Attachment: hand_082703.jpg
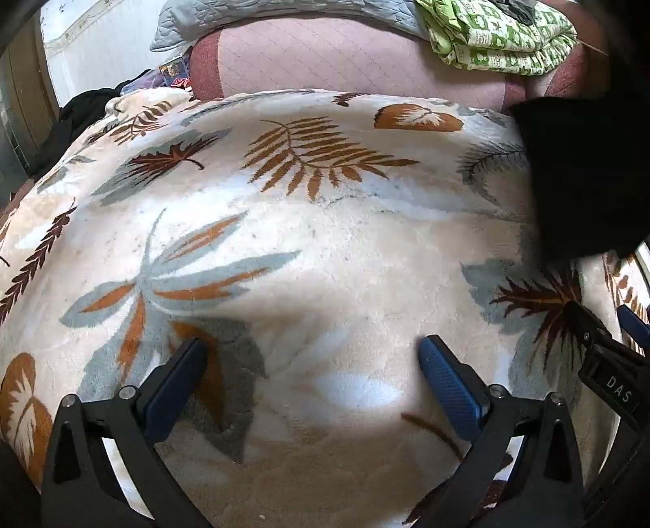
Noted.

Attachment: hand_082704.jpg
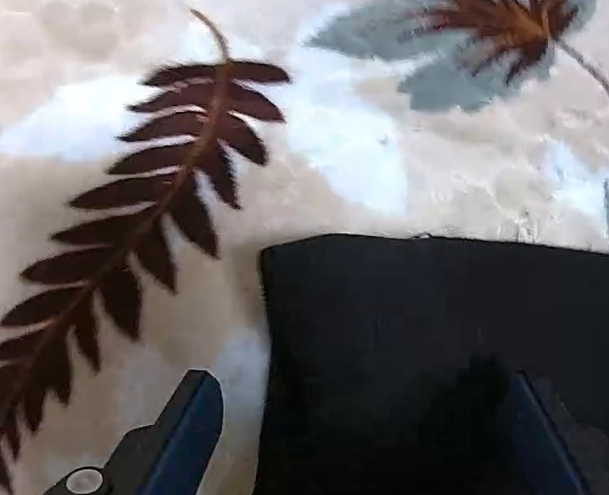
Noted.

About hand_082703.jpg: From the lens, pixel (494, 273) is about 12.1 centimeters away.
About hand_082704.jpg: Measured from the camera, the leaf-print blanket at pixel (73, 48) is 18.4 centimeters away.
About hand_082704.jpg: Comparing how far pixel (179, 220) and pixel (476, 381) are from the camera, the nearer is pixel (476, 381).
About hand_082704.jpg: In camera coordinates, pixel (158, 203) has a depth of 17.2 centimeters.
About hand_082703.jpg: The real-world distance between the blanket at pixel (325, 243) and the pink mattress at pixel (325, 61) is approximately 43.2 centimeters.
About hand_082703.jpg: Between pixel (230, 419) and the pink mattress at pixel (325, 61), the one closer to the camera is pixel (230, 419).
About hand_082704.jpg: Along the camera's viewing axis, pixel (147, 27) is 20.1 centimeters out.
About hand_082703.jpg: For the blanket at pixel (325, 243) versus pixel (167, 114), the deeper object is pixel (167, 114).
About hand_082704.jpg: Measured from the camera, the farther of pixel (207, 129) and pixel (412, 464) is pixel (207, 129).
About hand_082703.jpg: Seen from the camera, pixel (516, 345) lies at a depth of 9.3 centimeters.
